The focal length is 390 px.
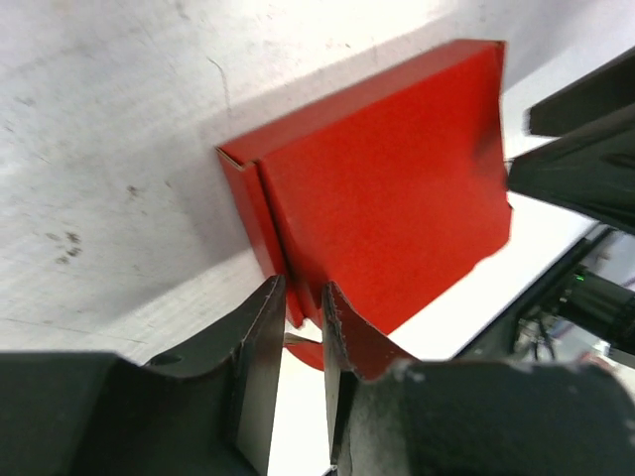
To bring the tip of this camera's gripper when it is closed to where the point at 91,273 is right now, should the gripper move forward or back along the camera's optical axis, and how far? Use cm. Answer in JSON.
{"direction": "back", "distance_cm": 1.8}

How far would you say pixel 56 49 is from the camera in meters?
0.10

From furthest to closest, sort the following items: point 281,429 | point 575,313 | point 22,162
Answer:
point 575,313 → point 281,429 → point 22,162

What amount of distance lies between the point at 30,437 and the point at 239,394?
4.2 centimetres

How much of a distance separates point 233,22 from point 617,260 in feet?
2.02

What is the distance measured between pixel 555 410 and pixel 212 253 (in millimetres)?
139

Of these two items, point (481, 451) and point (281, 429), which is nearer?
point (481, 451)

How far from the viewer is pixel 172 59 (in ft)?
0.39

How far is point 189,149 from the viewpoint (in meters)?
0.13

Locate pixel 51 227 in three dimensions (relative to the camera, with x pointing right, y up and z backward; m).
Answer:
(-0.081, 0.005, -0.118)

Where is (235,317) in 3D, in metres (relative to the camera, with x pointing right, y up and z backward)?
(-0.021, -0.019, -0.101)

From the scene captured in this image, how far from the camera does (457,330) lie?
33.2 centimetres

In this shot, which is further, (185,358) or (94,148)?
(94,148)

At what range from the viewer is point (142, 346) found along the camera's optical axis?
6.11 inches

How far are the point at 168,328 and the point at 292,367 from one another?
84mm

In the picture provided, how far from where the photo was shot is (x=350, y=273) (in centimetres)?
15.9

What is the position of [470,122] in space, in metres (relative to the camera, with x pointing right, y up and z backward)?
(0.067, 0.052, -0.166)

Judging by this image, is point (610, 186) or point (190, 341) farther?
point (610, 186)

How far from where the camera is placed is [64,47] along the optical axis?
0.335 feet

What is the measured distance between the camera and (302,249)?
0.14 m

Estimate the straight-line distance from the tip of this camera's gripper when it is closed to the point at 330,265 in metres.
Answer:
0.01

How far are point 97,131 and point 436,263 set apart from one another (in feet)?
0.48

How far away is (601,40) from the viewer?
26.5cm

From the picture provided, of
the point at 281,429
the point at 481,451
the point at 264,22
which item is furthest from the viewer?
the point at 281,429

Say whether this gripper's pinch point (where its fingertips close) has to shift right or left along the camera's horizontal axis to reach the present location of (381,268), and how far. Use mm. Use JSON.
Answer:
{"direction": "right", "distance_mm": 33}

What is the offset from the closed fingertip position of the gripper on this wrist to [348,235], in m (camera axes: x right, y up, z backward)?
(0.018, 0.020, -0.001)

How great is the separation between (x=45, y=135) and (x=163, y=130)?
0.106 ft
